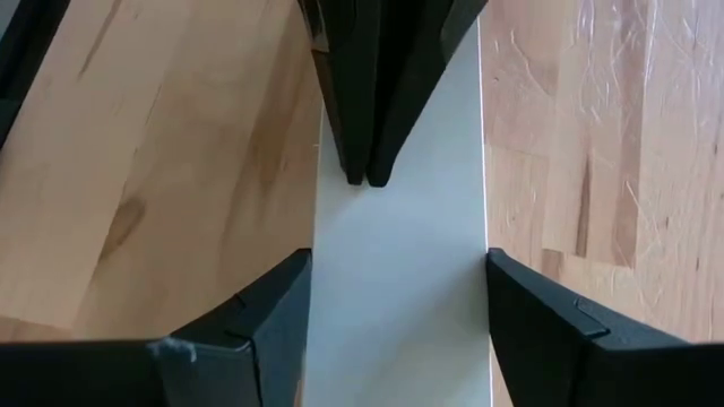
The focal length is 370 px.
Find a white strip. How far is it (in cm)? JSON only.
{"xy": [398, 344], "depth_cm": 8.6}
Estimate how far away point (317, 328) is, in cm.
8.7
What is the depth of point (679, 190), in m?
0.168
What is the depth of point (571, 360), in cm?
6.3
